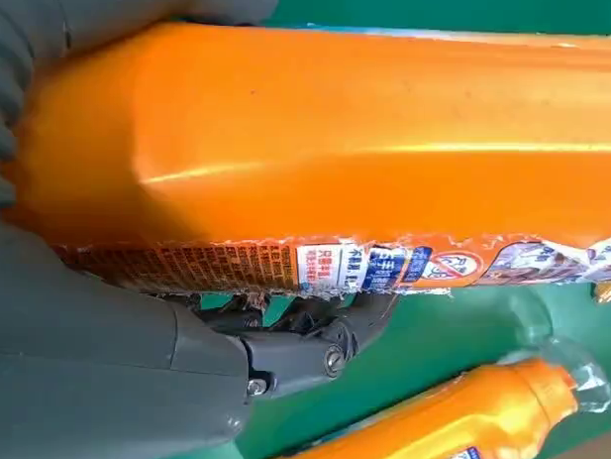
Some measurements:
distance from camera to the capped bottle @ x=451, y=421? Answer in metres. It's roughly 0.322 metres from the lens.
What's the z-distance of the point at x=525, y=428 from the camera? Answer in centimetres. The camera is 31.6 centimetres from the point at x=525, y=428.
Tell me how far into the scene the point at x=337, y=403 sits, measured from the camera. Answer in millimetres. 330 millimetres, roughly.
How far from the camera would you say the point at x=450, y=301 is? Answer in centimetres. Approximately 29.2 centimetres.
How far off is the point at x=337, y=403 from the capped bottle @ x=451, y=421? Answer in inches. Estimated: 3.4 inches.
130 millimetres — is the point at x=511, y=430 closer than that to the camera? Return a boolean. False
